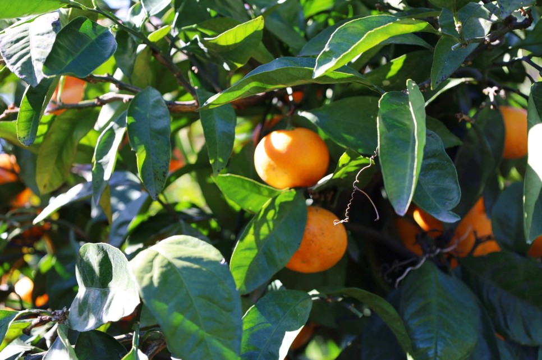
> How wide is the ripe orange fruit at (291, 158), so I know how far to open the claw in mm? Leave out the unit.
64
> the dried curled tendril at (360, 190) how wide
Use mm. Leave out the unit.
23
